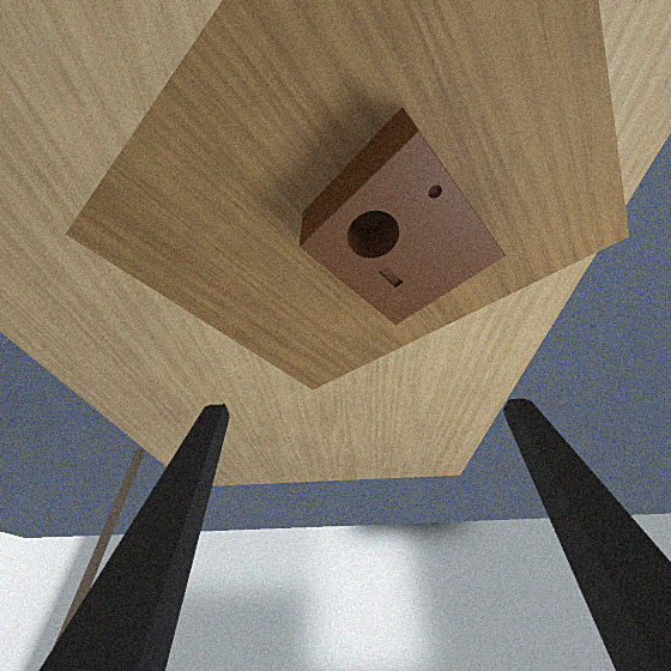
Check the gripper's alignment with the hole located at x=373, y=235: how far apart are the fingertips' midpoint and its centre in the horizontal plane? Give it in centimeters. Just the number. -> 2
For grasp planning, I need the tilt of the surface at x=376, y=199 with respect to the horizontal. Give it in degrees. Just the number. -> 0
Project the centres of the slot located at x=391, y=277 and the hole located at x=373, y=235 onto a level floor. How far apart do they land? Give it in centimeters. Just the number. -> 4
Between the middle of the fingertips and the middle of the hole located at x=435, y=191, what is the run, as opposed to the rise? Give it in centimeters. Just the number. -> 5
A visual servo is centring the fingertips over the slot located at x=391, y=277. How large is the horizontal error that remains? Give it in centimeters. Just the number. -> 5
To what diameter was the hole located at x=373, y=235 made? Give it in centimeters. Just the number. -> 3
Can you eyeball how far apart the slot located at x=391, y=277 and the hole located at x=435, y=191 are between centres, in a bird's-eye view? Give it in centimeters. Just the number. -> 6
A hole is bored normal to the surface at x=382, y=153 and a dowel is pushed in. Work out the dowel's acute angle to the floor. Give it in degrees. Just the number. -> 0
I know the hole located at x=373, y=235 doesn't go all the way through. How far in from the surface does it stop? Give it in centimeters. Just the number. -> 4
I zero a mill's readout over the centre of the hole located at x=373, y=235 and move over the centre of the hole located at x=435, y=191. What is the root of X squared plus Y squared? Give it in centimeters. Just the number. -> 4
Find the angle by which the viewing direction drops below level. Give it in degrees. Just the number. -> 43
